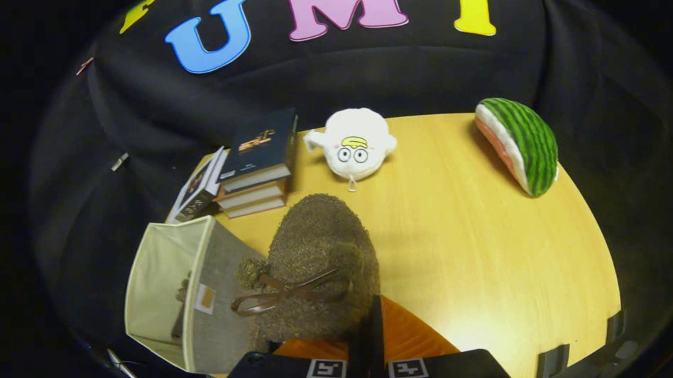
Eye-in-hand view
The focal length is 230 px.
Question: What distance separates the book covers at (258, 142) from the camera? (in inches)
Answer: 20.7 in

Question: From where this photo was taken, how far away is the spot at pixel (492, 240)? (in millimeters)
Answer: 321 mm

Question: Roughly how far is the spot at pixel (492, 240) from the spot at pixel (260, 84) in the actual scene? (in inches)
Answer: 31.9 in

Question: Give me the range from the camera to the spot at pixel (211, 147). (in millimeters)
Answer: 854 mm

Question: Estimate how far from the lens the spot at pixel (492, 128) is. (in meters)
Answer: 0.400 m

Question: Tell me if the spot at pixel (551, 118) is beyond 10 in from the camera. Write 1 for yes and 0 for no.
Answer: 1

